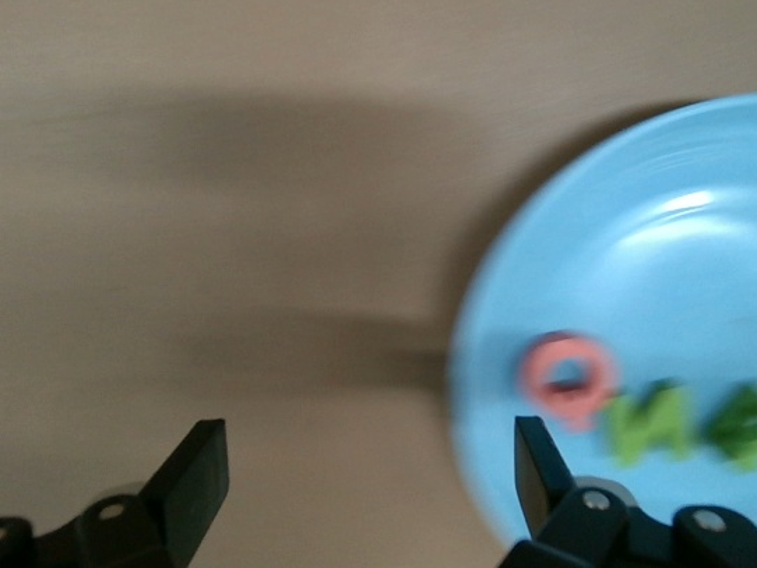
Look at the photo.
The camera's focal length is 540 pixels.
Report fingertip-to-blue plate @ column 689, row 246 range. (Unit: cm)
12.9 cm
